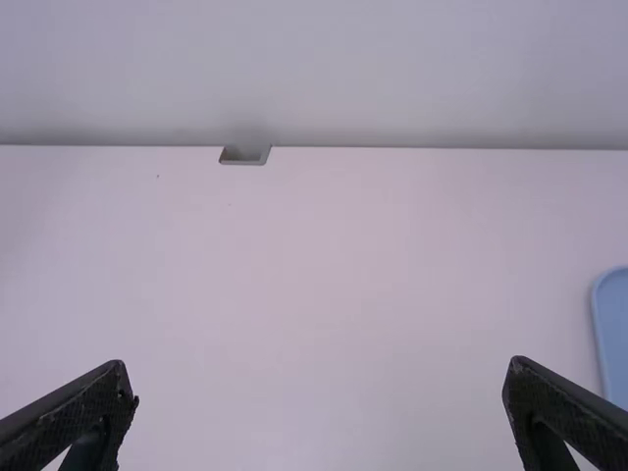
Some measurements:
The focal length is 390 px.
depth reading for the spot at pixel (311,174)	45 centimeters.
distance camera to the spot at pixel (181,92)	47 centimeters.
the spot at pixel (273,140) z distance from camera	51 centimeters.
